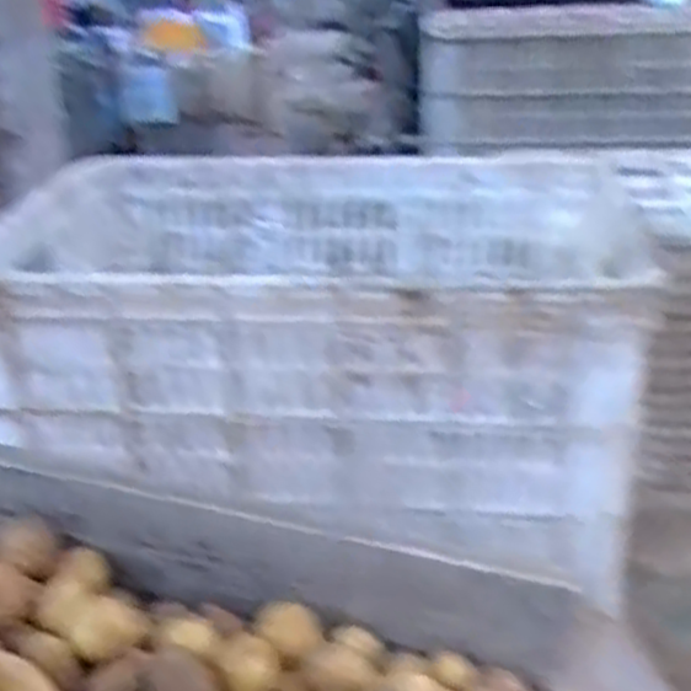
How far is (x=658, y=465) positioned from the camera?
3.481 ft

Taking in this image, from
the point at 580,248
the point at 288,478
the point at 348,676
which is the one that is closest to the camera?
the point at 348,676

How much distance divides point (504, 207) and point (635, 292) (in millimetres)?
323

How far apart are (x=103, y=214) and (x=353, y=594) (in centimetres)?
44.4

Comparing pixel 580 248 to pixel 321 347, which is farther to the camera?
pixel 580 248

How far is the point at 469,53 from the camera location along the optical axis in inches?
63.41

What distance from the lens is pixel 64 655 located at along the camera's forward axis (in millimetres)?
605

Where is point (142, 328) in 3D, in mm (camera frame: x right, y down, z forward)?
(-144, -12, 693)

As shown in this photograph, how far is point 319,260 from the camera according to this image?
1040 millimetres

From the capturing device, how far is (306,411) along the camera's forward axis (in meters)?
0.726

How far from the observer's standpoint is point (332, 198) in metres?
0.985

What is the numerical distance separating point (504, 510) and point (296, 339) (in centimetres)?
20.2

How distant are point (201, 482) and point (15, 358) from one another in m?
0.166

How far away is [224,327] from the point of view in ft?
2.222

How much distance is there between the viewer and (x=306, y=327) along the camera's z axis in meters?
0.680

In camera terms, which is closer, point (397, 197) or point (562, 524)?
point (562, 524)

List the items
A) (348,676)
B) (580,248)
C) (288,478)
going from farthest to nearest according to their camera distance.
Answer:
1. (580,248)
2. (288,478)
3. (348,676)

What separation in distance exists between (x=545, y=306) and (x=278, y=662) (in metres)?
0.304

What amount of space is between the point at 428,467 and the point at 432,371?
8.0 cm

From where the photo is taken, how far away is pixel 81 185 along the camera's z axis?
3.013ft

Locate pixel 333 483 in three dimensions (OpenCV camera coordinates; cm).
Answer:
(-0.9, 10.6, 74.9)

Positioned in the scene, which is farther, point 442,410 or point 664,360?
point 664,360

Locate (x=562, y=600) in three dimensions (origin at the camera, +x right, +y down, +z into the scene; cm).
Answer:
(15.9, 18.6, 71.1)
